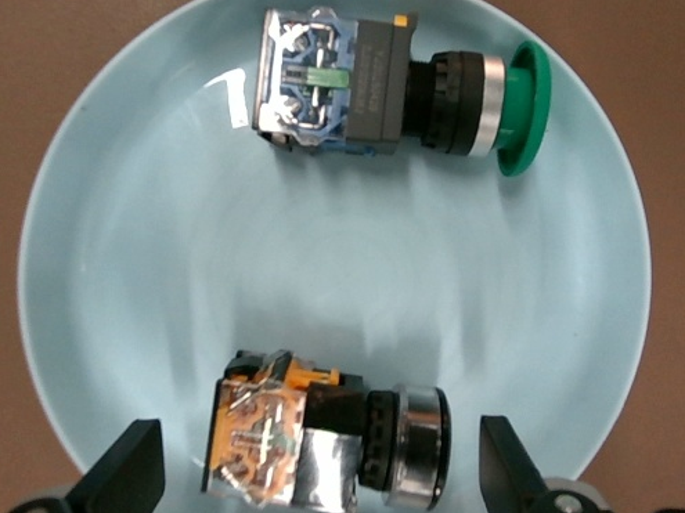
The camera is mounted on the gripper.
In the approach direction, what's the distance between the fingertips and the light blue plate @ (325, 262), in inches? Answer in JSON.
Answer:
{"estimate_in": 0.4}
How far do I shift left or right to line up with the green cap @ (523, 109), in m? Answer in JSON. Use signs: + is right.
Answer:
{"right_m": 0.054}
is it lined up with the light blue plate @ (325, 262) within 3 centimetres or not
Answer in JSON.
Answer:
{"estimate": false}
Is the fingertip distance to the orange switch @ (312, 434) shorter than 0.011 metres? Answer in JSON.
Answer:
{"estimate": false}
